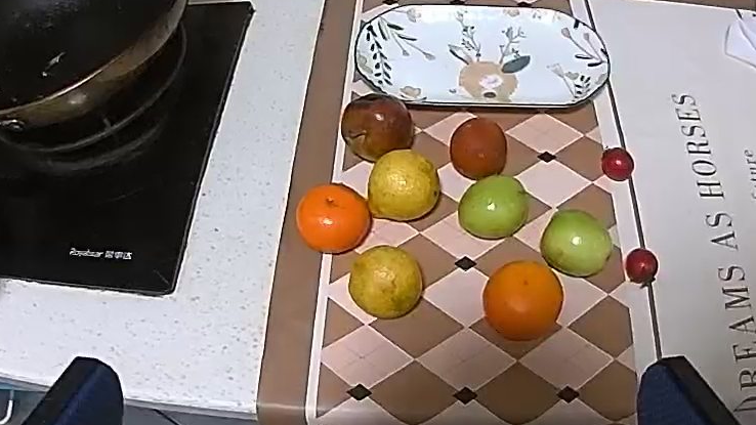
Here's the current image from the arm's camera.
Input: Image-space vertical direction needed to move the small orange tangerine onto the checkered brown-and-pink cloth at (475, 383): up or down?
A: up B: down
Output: B
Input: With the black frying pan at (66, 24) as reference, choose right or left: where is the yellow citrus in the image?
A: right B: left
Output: A
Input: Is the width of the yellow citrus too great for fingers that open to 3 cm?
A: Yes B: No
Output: A
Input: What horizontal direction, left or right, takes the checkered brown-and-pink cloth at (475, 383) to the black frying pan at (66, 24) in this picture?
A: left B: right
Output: A
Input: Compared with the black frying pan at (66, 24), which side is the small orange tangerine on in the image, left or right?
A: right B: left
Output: A
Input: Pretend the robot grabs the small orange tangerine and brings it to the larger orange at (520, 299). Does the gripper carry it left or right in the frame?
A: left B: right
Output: B
